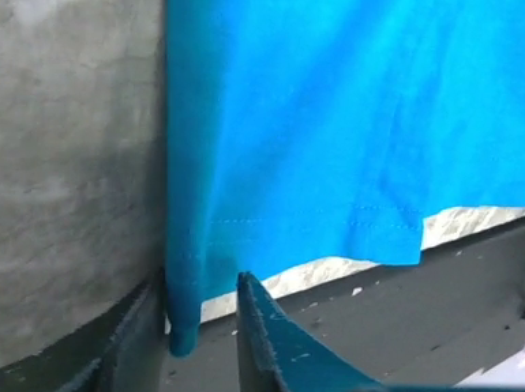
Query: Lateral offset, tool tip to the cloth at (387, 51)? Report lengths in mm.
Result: 56 mm to the right or so.
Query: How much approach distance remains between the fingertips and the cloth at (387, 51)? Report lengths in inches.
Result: Roughly 2.4 in ahead of the tips.
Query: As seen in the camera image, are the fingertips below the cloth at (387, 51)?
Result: Yes.
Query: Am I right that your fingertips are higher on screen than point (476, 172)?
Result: No.
